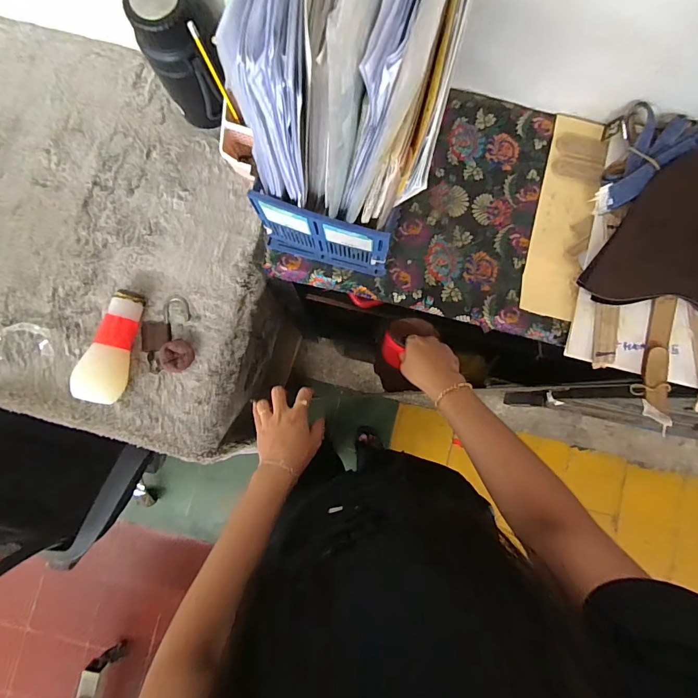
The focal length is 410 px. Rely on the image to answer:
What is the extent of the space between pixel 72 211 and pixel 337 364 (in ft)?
2.896

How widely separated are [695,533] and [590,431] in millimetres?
463

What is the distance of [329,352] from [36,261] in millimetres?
865

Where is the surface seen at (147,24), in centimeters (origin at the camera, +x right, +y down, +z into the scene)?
(-24.9, -40.1, 50.9)

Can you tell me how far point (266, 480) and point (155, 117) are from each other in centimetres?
62.7

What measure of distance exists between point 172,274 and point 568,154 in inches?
24.81

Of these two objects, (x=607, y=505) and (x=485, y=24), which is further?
(x=607, y=505)

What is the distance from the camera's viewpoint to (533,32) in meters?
0.515

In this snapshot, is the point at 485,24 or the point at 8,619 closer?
the point at 485,24

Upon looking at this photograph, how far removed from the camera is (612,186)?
1.818ft

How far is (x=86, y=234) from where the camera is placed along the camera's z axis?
0.668 meters

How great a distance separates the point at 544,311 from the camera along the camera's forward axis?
1.891 feet

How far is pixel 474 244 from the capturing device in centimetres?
58.7

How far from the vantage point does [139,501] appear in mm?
1263

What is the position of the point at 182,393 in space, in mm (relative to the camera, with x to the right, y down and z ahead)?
(-264, 70, 650)

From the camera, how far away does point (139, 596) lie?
1.321 m

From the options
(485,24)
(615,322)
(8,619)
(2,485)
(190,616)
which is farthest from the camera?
(8,619)

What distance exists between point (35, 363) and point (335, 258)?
1.651 ft

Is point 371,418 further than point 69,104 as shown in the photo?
Yes

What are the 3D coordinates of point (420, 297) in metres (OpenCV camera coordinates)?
(0.100, -0.072, 0.581)

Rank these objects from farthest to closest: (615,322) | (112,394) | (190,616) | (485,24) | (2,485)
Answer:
(2,485) > (112,394) > (615,322) > (485,24) > (190,616)

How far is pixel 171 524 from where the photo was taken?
1.325 metres

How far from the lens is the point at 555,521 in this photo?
1.264 feet
